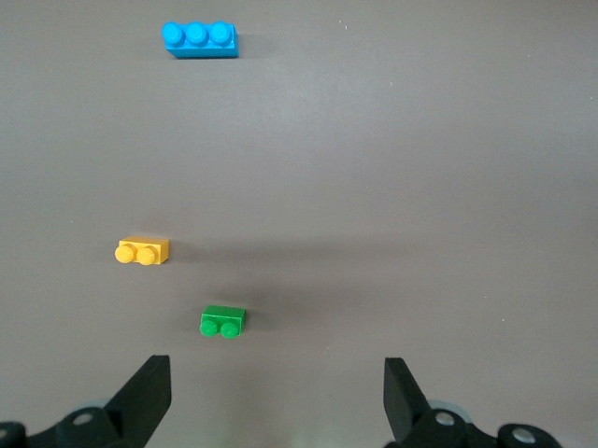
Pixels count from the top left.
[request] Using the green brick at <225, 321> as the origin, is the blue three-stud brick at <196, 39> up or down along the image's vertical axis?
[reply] Up
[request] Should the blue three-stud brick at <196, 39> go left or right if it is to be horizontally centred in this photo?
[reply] Right
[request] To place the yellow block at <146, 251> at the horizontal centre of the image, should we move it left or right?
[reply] Right
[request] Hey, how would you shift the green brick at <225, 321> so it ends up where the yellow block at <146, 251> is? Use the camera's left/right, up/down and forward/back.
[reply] Left 11.1 cm, then up 11.1 cm, then back 3.2 cm
